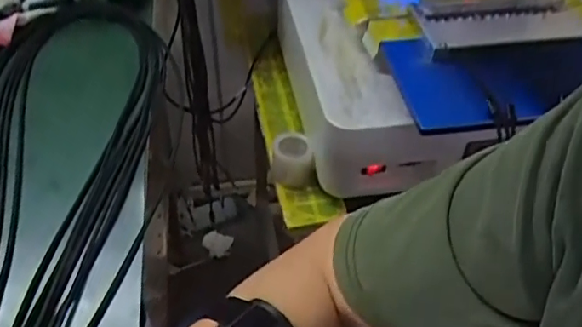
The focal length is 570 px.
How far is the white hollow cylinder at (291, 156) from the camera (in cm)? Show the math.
Endpoints: (291, 132), (291, 187)
Actual span: about 7.5 cm
Span in the image = 187 - 132 = 55 px
Distance = focal length * actual span / span in the image = 570 * 7.5 / 55 = 77.7 cm
